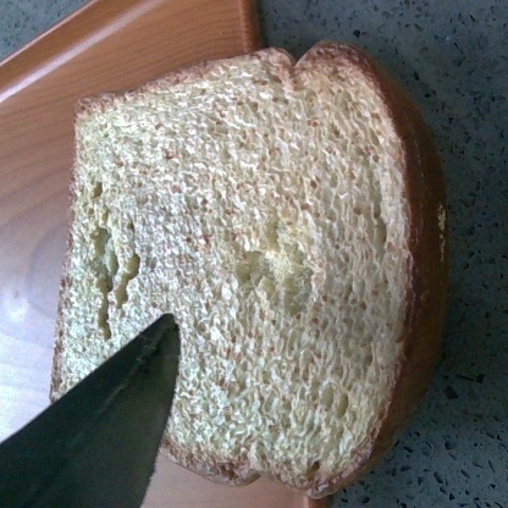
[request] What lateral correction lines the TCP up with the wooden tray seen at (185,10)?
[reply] 61 millimeters left.
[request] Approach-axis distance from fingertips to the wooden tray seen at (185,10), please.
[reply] 131 millimeters.
